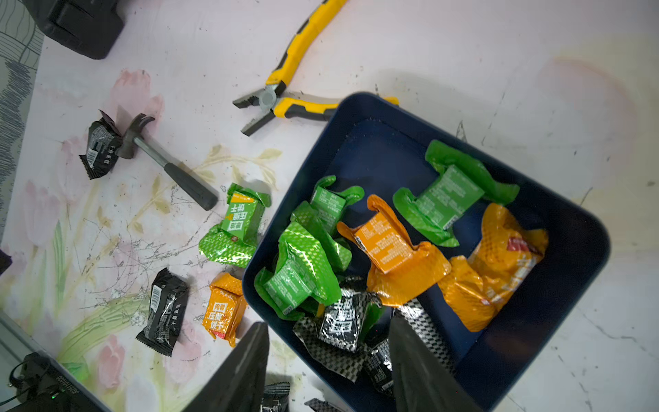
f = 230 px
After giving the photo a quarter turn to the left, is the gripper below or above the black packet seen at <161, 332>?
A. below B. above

B

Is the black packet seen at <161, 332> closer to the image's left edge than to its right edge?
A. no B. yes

B

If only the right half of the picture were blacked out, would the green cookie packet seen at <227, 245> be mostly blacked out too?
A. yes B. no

B

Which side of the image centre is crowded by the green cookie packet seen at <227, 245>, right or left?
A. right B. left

B

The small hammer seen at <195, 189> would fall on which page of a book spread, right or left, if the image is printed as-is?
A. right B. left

B

